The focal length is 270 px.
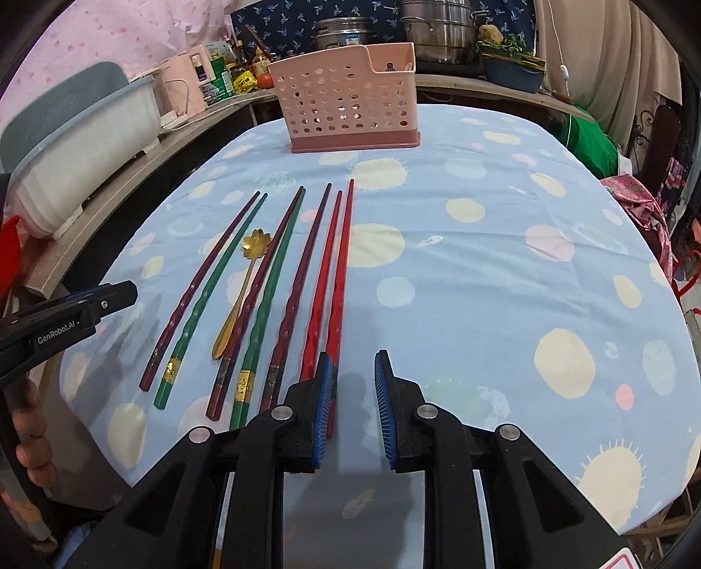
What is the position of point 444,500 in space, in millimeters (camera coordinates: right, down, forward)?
(20, 45, 44)

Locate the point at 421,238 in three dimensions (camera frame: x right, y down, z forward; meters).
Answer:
(0.053, -0.043, 0.201)

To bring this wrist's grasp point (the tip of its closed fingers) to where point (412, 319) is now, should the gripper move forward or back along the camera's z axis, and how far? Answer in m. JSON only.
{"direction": "forward", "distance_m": 0.031}

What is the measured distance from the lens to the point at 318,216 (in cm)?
23.3

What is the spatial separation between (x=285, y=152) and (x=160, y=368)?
340 millimetres

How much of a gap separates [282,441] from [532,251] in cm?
20.8

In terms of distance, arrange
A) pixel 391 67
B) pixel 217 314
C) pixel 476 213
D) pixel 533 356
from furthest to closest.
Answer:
pixel 391 67, pixel 476 213, pixel 217 314, pixel 533 356

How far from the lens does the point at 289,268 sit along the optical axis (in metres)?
0.20

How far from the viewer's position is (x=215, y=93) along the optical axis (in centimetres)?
68.1

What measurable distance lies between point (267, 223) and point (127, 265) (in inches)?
8.24

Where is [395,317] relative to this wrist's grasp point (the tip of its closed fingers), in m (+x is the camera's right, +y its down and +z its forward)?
(0.025, -0.023, 0.034)

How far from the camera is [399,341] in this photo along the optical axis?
0.15 metres

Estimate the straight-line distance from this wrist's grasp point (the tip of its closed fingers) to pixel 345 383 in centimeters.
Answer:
1.7

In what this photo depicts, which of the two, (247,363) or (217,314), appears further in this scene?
(217,314)

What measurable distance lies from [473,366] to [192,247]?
27.4 centimetres

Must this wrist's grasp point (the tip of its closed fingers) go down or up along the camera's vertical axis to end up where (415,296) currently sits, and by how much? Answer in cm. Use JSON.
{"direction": "up", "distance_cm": 3.5}

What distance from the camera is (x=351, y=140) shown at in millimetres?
324

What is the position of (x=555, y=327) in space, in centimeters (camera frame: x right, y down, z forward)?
(13.0, 2.1, 13.7)

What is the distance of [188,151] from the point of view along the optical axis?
0.57 metres

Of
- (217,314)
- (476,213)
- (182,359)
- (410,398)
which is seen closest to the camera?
(410,398)

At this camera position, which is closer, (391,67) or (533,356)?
(533,356)

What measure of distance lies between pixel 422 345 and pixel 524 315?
0.233 ft

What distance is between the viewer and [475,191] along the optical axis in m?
0.23

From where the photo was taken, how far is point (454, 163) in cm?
26.8

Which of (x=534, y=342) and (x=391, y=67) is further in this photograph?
(x=391, y=67)

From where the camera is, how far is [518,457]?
53 millimetres

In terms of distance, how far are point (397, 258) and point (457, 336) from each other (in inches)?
2.89
